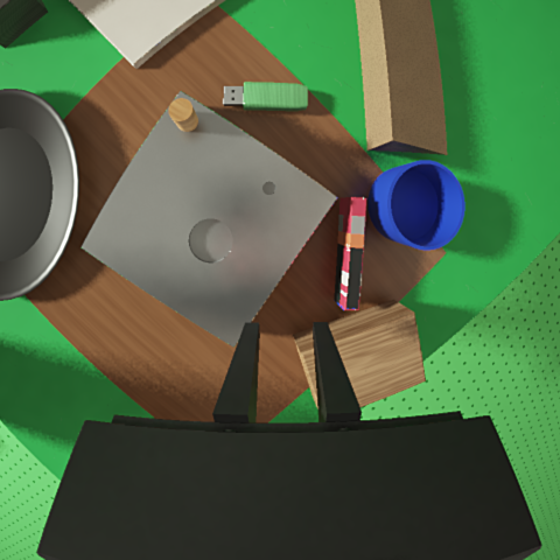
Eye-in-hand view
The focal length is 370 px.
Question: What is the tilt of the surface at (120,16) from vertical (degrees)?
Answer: 90°

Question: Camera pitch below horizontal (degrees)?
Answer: 77°

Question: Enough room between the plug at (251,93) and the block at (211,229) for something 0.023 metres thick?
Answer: no

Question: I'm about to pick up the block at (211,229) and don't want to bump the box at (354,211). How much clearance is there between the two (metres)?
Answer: 0.009 metres

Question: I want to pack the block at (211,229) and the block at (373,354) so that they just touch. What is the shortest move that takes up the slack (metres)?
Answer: 0.034 metres

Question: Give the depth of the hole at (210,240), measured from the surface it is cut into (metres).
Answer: 0.004 metres

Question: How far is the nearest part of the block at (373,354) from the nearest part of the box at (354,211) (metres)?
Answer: 0.010 metres

